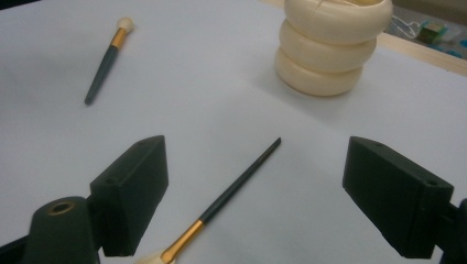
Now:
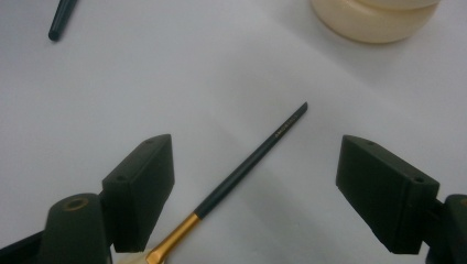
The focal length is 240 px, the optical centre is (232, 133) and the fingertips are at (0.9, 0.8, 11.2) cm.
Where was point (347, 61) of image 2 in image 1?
[307, 108]
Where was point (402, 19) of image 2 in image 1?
[339, 78]
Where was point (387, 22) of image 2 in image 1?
[329, 81]
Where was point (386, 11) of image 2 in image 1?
[327, 74]
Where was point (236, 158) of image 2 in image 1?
[229, 179]
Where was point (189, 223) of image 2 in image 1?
[195, 228]
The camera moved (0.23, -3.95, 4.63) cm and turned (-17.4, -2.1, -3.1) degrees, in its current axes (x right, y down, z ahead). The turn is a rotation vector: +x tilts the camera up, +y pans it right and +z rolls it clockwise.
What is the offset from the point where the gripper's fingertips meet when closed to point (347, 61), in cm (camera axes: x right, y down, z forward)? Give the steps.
Same point in image 1: (307, 108)
Lens distortion: small
With the camera's turn undone = (307, 108) rotated by (17.4, 2.1, 3.1) degrees = (327, 34)
Parallax in y = 34 - 61 = -27 px
Pixels from centre = 34 - 133 = -99 px
Depth = (focal length * move down - pixels from centre * move ahead) / parallax = (240 * (-3.95) - (-99) * 4.63) / (-27) = (-948 - (-458.37)) / (-27) = -489.63 / (-27) = 18.1 cm
Right of the camera = (x - centre x) * depth / focal length = (347 - 232) * 18.1 / 240 = 8.7 cm
Down from the camera = (y - centre y) * depth / focal length = (61 - 133) * 18.1 / 240 = -5.4 cm
Offset = (right, down, depth) - fingertips = (8.7, -5.4, 18.1) - (0.9, 0.8, 11.2) = (7.8, -6.2, 6.9) cm
Between the fingers? no
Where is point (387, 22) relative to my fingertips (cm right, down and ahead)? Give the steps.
Same point in image 1: (329, 81)
Lens distortion: small
With the camera's turn undone = (329, 81) rotated by (17.4, 2.1, 3.1) degrees = (357, 2)
Parallax in x = 357 - 387 = -30 px
Pixels from centre = 357 - 232 = 125 px
Depth = (focal length * move right - pixels from centre * move ahead) / parallax = (240 * 0.23 - 125 * 4.63) / (-30) = (55.2 - 578.75) / (-30) = -523.55 / (-30) = 17.5 cm
Right of the camera = (x - centre x) * depth / focal length = (387 - 232) * 17.5 / 240 = 11.3 cm
Down from the camera = (y - centre y) * depth / focal length = (22 - 133) * 17.5 / 240 = -8.1 cm
Offset = (right, down, depth) - fingertips = (11.3, -8.1, 17.5) - (0.9, 0.8, 11.2) = (10.4, -8.9, 6.3) cm
Between the fingers? no
